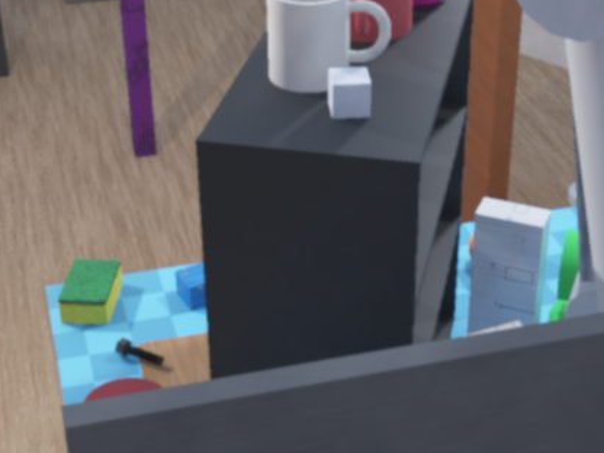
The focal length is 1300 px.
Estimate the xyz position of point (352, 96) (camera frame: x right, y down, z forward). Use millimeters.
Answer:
(42, -109, 1088)

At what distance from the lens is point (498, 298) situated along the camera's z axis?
1508mm

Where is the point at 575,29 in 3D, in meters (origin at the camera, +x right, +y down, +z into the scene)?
(0.187, -0.134, 0.878)

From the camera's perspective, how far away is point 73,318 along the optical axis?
1.602 meters

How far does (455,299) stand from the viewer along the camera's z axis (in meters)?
1.580

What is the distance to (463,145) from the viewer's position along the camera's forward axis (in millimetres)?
1468

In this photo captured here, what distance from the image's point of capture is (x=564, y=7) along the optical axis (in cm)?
87.6

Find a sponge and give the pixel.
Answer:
(90, 292)

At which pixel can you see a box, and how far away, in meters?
(507, 264), 1.480 meters

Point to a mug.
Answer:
[314, 31]

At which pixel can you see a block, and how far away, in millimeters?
(349, 92), 1085 millimeters

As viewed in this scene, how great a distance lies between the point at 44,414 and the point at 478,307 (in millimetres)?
1303

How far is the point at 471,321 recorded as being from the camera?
1541 millimetres

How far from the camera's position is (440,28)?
4.135ft

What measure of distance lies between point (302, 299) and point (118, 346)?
18.56 inches

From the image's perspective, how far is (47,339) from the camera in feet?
9.160
